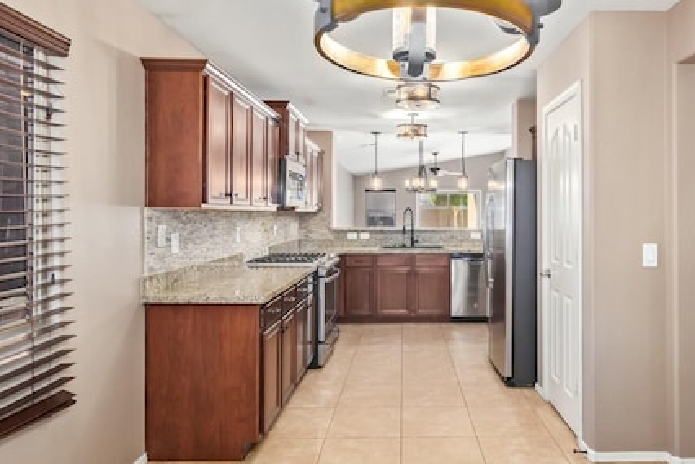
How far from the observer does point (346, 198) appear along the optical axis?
12187mm

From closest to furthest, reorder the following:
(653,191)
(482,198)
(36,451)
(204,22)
(36,451) → (653,191) → (204,22) → (482,198)

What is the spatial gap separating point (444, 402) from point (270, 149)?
2.39m

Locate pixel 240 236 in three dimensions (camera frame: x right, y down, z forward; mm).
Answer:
(-933, 32, 4744)

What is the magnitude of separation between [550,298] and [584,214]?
0.92 m

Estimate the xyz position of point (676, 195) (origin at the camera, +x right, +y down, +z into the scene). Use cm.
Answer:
(176, -20, 250)

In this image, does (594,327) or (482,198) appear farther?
(482,198)

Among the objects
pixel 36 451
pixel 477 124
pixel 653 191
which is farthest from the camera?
pixel 477 124

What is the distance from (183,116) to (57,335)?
127 centimetres

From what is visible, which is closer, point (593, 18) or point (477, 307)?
point (593, 18)

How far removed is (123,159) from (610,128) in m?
2.59

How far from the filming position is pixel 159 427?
296 cm

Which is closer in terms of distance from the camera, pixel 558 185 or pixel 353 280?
pixel 558 185

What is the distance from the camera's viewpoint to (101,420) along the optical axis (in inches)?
101

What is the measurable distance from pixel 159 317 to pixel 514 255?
2.49m

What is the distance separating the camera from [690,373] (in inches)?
98.6

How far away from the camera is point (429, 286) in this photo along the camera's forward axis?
20.2ft

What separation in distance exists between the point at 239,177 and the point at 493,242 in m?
2.18

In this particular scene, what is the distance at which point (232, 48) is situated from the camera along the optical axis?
11.7 feet

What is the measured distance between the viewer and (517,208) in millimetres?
3760

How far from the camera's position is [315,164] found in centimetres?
615

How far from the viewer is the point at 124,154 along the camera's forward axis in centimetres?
274

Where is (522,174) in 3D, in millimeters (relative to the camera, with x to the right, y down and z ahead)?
(1365, -449, 3769)
